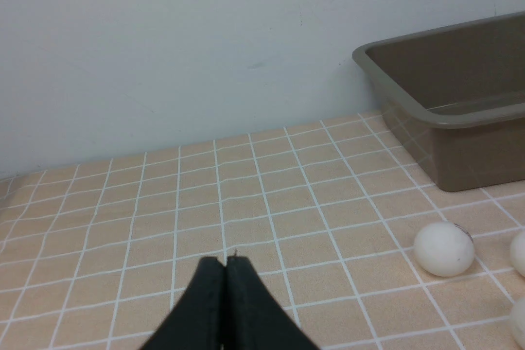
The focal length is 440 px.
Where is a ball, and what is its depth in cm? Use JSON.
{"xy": [443, 249], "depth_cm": 31.5}
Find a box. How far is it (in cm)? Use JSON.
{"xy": [452, 116], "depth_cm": 34.8}
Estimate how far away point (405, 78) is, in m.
0.54
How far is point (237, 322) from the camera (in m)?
0.09
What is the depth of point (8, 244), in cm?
49.0
